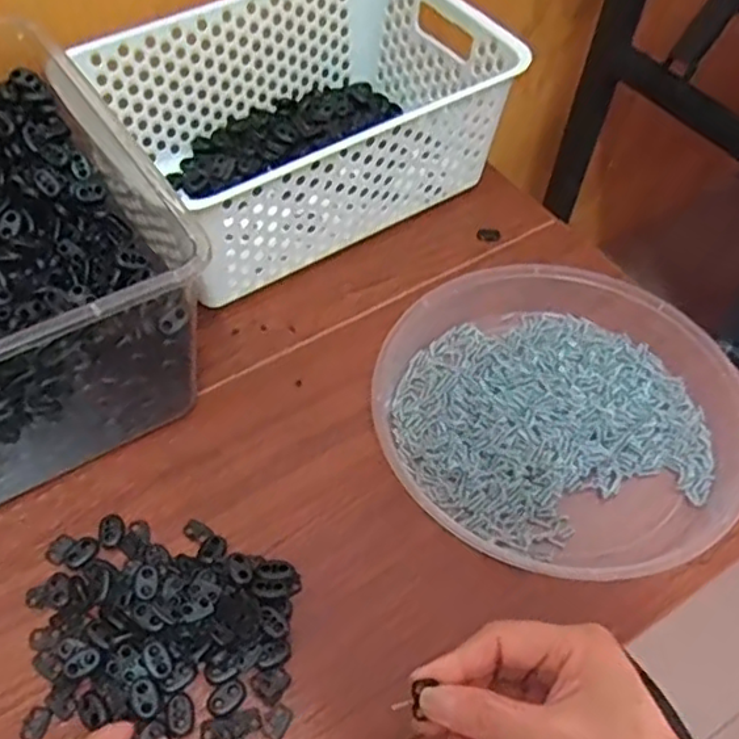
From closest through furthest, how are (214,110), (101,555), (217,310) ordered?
(101,555)
(217,310)
(214,110)

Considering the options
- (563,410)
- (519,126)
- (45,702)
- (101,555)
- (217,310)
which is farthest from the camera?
(519,126)

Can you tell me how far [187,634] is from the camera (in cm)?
39.7

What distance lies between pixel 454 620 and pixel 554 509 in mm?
102

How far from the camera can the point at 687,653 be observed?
1.052 metres

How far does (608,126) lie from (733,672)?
83.8 centimetres

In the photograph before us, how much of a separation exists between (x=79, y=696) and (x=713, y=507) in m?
0.391

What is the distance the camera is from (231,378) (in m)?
0.518

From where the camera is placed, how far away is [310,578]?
0.435m

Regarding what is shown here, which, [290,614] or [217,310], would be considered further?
[217,310]

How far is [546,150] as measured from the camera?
1.042 meters

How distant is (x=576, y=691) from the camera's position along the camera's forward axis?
310mm

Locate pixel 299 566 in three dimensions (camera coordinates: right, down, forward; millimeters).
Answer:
(-42, 118, 439)

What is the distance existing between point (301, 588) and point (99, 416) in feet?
0.530

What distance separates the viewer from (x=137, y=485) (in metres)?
0.472

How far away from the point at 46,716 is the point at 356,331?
322mm

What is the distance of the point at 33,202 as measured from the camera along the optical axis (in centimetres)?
49.5

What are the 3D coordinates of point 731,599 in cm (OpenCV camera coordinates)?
(50.8, 32.4, 106.4)

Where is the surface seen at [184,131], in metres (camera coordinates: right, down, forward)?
(-0.160, -0.203, 0.656)

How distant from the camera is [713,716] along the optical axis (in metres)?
1.021

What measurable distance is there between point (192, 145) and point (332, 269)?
0.601 feet

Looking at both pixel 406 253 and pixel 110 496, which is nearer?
pixel 110 496

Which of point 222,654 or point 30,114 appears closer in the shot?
point 222,654
